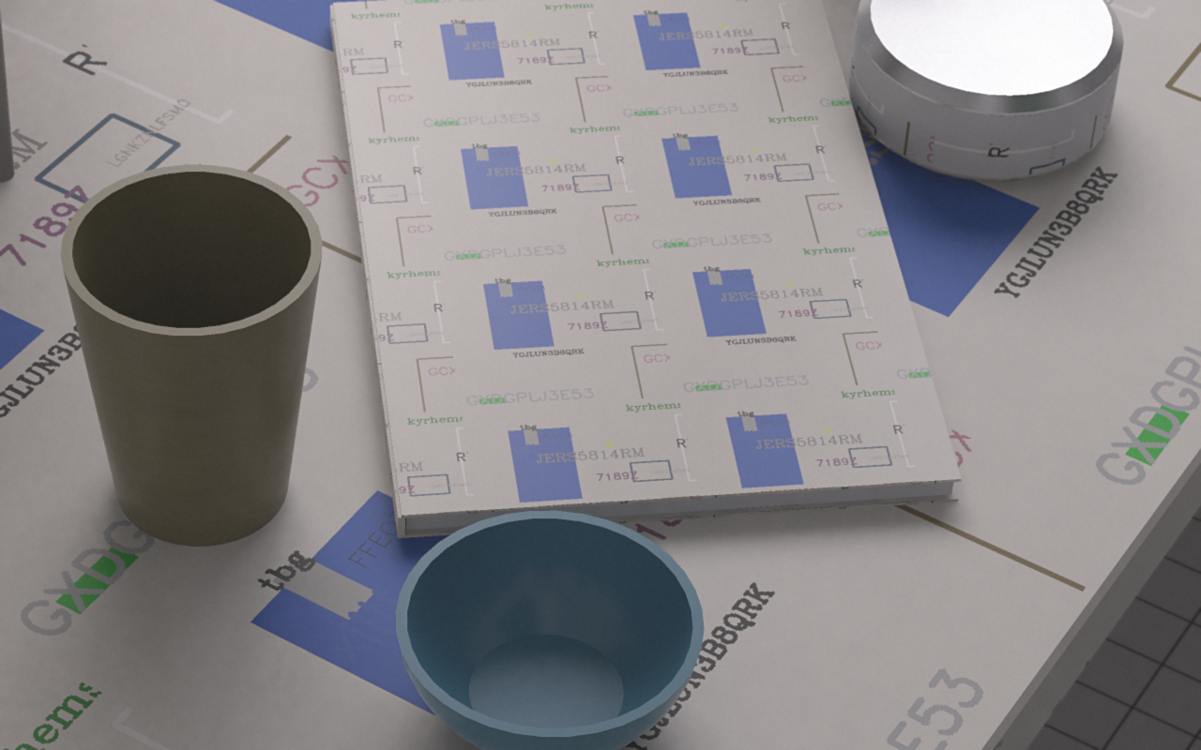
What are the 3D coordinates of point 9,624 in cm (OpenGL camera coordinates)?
(-16.1, -6.8, -99.3)

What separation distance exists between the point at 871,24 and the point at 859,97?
0.079ft

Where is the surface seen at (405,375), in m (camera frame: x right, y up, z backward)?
(-0.057, 0.000, -1.059)

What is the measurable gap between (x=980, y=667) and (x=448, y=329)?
193mm

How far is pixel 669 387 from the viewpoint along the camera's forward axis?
41.75 inches

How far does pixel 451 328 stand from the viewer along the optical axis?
107.5 centimetres

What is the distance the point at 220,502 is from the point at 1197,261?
322mm

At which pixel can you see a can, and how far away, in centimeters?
(986, 82), 113.0 centimeters

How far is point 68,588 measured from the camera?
100.4cm

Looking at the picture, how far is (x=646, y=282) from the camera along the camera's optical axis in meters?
1.094

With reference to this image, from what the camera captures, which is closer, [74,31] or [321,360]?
[321,360]

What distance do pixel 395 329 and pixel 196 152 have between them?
0.366 ft

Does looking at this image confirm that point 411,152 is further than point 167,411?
Yes

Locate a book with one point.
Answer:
[627,264]

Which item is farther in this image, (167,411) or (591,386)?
(591,386)

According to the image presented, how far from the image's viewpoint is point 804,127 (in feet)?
3.775

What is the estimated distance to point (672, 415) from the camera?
1.052 metres

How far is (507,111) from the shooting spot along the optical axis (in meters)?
1.150

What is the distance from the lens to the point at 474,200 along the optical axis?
1.118m
